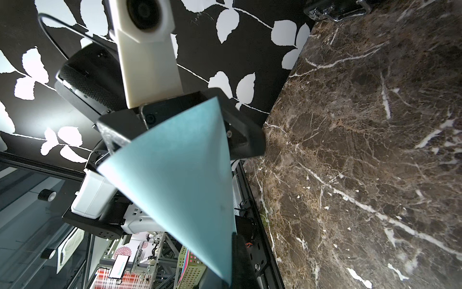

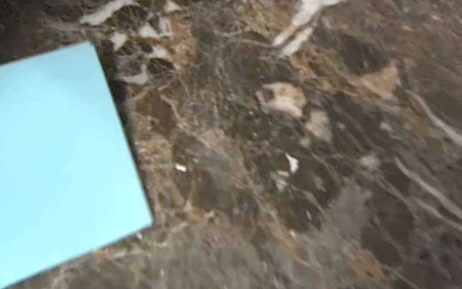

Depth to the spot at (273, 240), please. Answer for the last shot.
approximately 4.7 in
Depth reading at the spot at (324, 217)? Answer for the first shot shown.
approximately 10.9 in
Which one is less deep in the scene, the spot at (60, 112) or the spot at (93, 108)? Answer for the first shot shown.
the spot at (93, 108)
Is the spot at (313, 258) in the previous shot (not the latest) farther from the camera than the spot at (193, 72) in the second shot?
yes
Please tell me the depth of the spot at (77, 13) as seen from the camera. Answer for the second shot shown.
approximately 6.1 in
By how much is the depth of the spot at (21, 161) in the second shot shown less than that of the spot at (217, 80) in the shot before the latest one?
17.6 in
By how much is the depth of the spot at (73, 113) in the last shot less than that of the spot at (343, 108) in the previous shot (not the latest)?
6.8 in
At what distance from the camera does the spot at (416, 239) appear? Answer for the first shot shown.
approximately 6.9 in
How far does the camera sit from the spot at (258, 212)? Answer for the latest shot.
approximately 4.8 in
